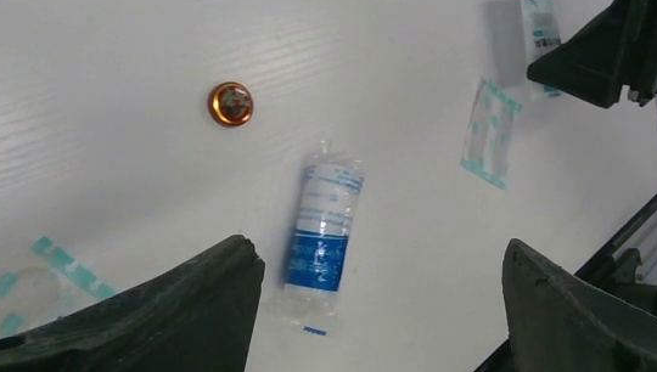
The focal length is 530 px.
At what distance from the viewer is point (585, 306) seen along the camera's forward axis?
87 millimetres

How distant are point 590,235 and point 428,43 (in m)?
0.310

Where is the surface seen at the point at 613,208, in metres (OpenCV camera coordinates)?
(0.347, 0.028, 0.604)

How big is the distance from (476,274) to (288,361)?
19.0cm

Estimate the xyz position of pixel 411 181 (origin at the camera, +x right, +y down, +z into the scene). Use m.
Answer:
(0.065, -0.003, 0.405)

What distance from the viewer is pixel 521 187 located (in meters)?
0.489

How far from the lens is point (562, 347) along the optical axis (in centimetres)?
8.9

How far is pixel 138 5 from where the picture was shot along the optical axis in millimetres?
294

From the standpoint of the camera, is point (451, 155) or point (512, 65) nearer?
point (451, 155)

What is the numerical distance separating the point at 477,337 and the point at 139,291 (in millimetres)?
391

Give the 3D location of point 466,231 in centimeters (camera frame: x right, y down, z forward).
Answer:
(11.8, 3.9, 44.0)

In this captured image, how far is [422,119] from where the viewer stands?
41.5 centimetres

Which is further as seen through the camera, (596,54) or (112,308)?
(596,54)

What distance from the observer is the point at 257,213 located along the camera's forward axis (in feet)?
1.075

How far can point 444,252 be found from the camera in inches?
16.67

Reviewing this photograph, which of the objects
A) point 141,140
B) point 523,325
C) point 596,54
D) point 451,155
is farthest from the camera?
point 451,155

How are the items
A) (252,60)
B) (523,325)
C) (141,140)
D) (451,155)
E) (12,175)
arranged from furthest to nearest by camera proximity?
1. (451,155)
2. (252,60)
3. (141,140)
4. (12,175)
5. (523,325)

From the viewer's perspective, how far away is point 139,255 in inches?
11.32

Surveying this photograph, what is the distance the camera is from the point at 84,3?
27.9 centimetres

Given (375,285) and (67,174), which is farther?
(375,285)

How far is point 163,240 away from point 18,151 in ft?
0.257

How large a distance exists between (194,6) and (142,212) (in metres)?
0.120

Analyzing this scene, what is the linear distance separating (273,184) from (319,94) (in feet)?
0.232
